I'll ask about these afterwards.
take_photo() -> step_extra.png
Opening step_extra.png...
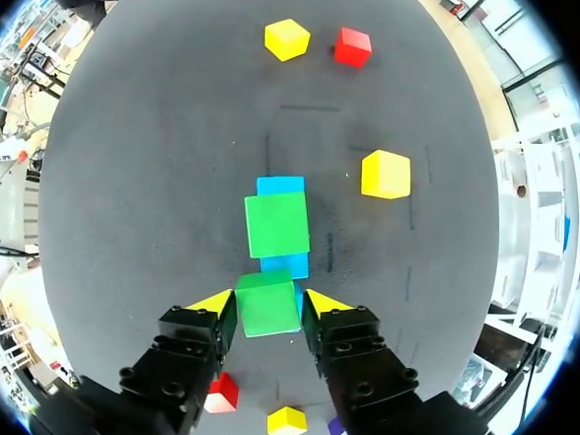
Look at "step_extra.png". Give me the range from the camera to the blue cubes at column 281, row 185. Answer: 0.129 meters
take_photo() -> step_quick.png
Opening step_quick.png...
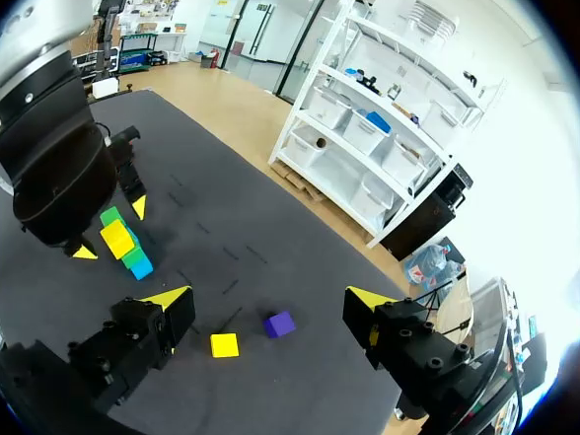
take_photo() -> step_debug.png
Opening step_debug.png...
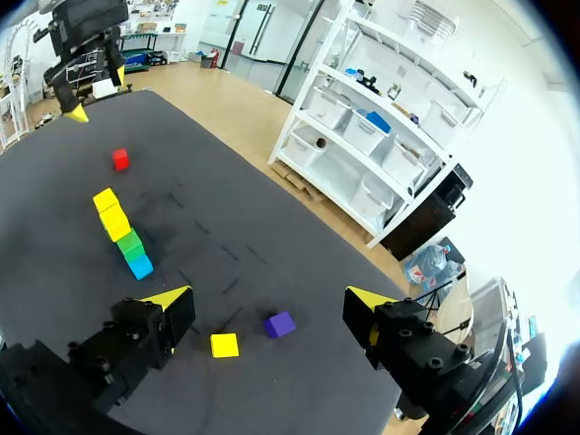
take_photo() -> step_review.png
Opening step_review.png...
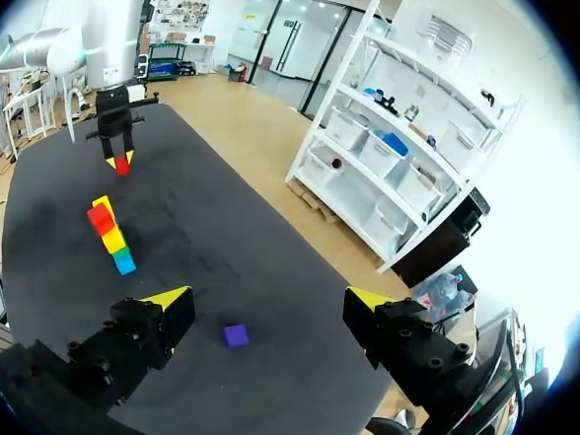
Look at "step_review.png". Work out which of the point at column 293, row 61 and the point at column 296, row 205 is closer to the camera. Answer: the point at column 296, row 205
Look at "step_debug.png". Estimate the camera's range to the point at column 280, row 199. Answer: 0.456 meters
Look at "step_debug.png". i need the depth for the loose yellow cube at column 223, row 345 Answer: 0.210 meters
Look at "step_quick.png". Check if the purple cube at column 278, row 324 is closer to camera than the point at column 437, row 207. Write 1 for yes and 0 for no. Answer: 1
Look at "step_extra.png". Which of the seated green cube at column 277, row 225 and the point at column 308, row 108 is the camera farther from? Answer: the point at column 308, row 108
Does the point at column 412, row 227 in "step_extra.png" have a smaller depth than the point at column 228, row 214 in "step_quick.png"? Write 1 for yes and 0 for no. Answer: 1
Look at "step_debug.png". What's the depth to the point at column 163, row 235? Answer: 0.293 meters
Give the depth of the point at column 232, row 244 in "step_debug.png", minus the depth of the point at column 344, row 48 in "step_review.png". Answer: -1.856 meters
